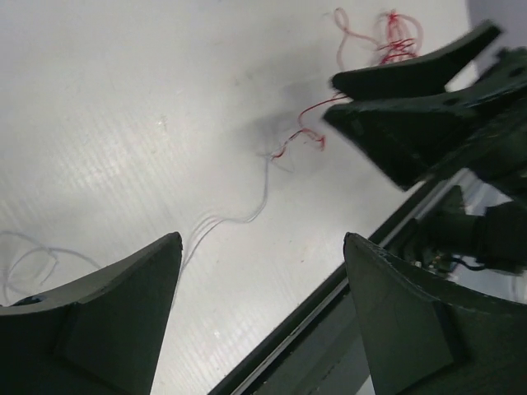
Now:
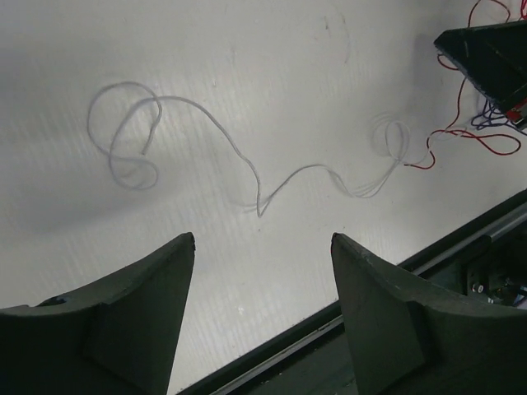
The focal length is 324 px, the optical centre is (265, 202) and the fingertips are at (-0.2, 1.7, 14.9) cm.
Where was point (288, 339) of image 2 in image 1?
[265, 350]
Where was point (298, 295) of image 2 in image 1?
[264, 309]
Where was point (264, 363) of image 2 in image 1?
[250, 376]
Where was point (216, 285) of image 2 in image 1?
[191, 318]
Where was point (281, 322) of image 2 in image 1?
[255, 337]
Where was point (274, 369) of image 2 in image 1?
[259, 380]
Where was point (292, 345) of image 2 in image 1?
[271, 354]
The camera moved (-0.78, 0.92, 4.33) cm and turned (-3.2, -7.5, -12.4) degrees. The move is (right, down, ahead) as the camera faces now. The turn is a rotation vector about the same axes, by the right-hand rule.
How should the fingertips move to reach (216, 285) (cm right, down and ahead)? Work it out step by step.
In image 1: (191, 318)
Lens distortion: small
Corrected for the turn = (191, 318) rotated by (3.2, 7.5, 12.4) degrees = (215, 282)
Shift in y = 282 − 285 = -3 px, too small to triangulate
Depth by eye ≈ 23.9 cm
Right of the camera = (x − centre x) × depth ÷ focal length = (216 − 265) × 23.9 ÷ 324 = -3.6 cm
Down from the camera = (y − centre y) × depth ÷ focal length = (285 − 202) × 23.9 ÷ 324 = 6.1 cm
Offset = (right, down, depth) − fingertips = (-3.6, 6.1, 23.9) − (-0.2, 1.7, 14.9) = (-3.4, 4.4, 9.0) cm
Would closing now pinch that exact spot? no
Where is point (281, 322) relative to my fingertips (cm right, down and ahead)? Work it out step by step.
In image 1: (255, 337)
Lens distortion: small
Corrected for the turn = (255, 337) rotated by (3.2, 7.5, 12.4) degrees = (271, 316)
Shift in x = 271 − 281 = -10 px
Pixels from centre = 271 − 265 = 6 px
Depth = (focal length × move right − pixels from centre × move ahead) ÷ shift = (324 × (-0.78) − 6 × 4.33) ÷ (-10) = (-252.72 − 25.98) ÷ (-10) = -278.7 ÷ (-10) = 27.9 cm
Right of the camera = (x − centre x) × depth ÷ focal length = (281 − 265) × 27.9 ÷ 324 = 1.4 cm
Down from the camera = (y − centre y) × depth ÷ focal length = (322 − 202) × 27.9 ÷ 324 = 10.3 cm
Offset = (right, down, depth) − fingertips = (1.4, 10.3, 27.9) − (-0.2, 1.7, 14.9) = (1.6, 8.6, 13.0) cm
Would closing now pinch that exact spot? no
